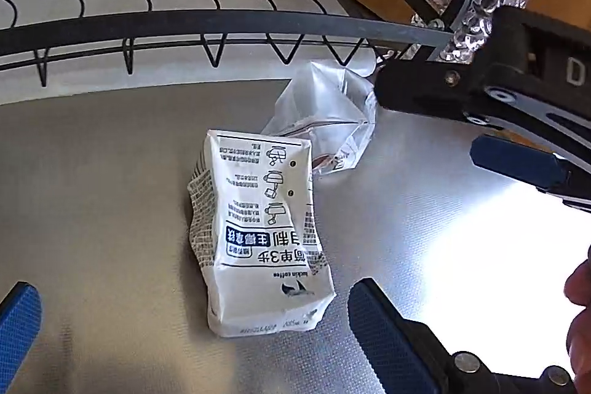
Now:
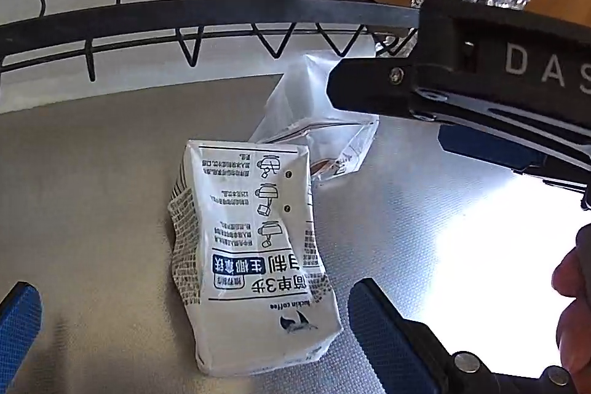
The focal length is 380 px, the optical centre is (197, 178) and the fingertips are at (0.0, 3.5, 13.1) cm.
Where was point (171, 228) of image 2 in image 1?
[189, 206]
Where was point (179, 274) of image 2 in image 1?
[196, 241]
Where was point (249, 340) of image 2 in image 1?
[255, 301]
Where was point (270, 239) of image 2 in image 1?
[275, 218]
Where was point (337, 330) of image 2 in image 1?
[331, 294]
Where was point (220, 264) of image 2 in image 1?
[232, 235]
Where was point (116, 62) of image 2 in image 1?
[148, 60]
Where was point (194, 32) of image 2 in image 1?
[218, 38]
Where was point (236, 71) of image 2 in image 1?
[251, 74]
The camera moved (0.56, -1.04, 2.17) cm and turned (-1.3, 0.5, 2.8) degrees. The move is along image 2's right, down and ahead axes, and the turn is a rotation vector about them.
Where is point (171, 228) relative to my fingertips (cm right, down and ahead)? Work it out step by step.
Match in image 1: (189, 206)
Lens distortion: small
Without the rotation = (189, 206) rotated by (1.3, -0.5, -2.8) degrees = (187, 198)
Shift in y = 198 - 228 = -30 px
Pixels from centre = 198 - 178 = 20 px
Depth = (focal length · move down - pixels from centre · move ahead) / shift = (380 · (-1.04) - 20 · 2.17) / (-30) = (-395.2 - 43.4) / (-30) = -438.6 / (-30) = 14.6 cm
Right of the camera = (x - centre x) · depth / focal length = (171 - 197) · 14.6 / 380 = -1.0 cm
Down from the camera = (y - centre y) · depth / focal length = (228 - 178) · 14.6 / 380 = 1.9 cm
From the fingertips = (right, down, depth) - fingertips = (-1.0, 1.9, 14.6) - (0.0, 3.5, 13.1) = (-1.0, -1.6, 1.5) cm
Between the fingers? no
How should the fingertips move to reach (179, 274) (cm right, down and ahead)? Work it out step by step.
Match in image 1: (196, 241)
Lens distortion: small
Without the rotation = (196, 241) rotated by (1.3, -0.5, -2.8) degrees = (196, 232)
Shift in y = 232 - 274 = -42 px
Pixels from centre = 232 - 178 = 54 px
Depth = (focal length · move down - pixels from centre · move ahead) / shift = (380 · (-1.04) - 54 · 2.17) / (-42) = (-395.2 - 117.18) / (-42) = -512.38 / (-42) = 12.2 cm
Right of the camera = (x - centre x) · depth / focal length = (179 - 197) · 12.2 / 380 = -0.6 cm
Down from the camera = (y - centre y) · depth / focal length = (274 - 178) · 12.2 / 380 = 3.1 cm
From the fingertips = (right, down, depth) - fingertips = (-0.6, 3.1, 12.2) - (0.0, 3.5, 13.1) = (-0.6, -0.4, -0.9) cm
Between the fingers? yes
